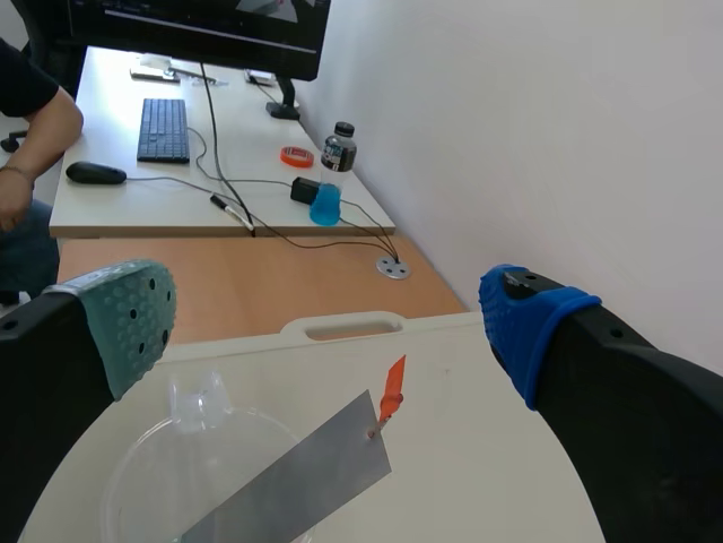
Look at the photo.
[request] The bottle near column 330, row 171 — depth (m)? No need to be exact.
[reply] 0.91 meters
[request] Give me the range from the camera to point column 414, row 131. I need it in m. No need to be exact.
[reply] 1.01 meters
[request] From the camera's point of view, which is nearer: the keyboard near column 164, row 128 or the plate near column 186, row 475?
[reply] The plate
